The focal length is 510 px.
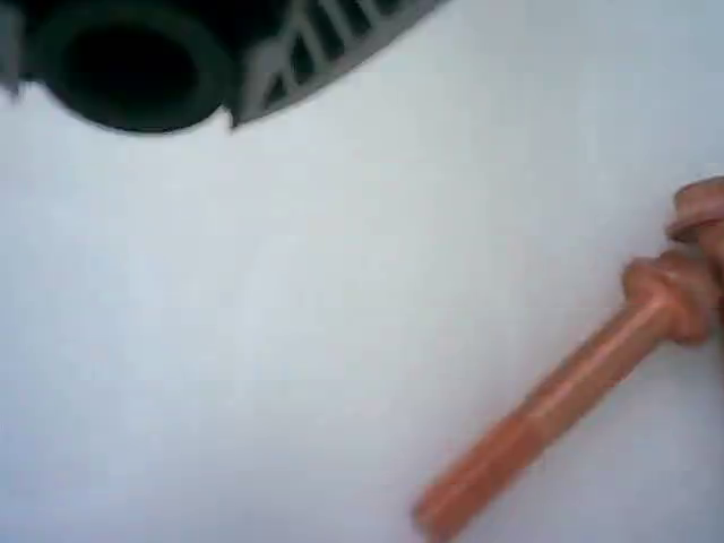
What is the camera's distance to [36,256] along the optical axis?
0.767 feet

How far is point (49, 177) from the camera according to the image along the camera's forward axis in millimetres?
224

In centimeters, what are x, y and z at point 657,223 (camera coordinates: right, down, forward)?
(12.8, -1.7, 21.8)

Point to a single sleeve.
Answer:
(125, 61)

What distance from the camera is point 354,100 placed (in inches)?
8.29

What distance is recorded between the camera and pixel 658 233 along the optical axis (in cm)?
21.9

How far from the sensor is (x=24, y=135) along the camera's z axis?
0.220 meters

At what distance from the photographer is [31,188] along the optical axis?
226 mm

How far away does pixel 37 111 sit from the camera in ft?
0.711

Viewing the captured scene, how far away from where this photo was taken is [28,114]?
21.7cm

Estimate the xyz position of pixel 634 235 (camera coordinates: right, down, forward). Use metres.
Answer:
(0.119, -0.012, 0.220)
